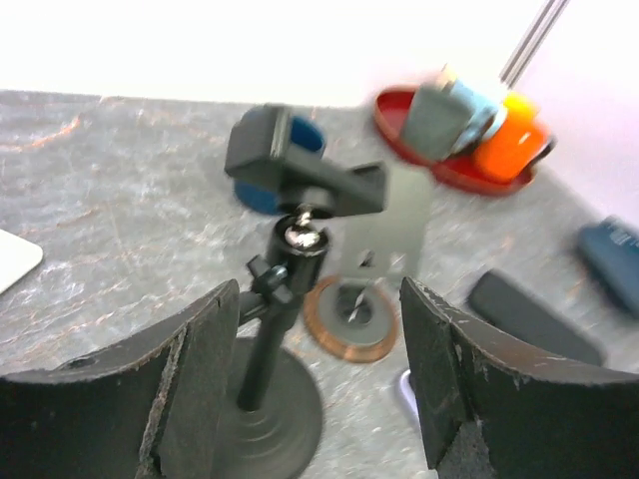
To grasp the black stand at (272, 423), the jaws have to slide left.
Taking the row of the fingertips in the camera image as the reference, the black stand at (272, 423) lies below it.
